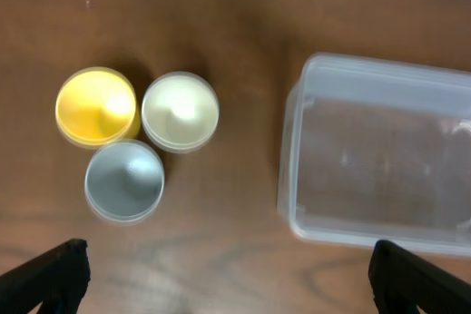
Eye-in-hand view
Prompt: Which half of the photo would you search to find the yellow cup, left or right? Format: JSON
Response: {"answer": "left"}

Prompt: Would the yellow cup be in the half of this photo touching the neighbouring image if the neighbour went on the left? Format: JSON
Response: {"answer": "yes"}

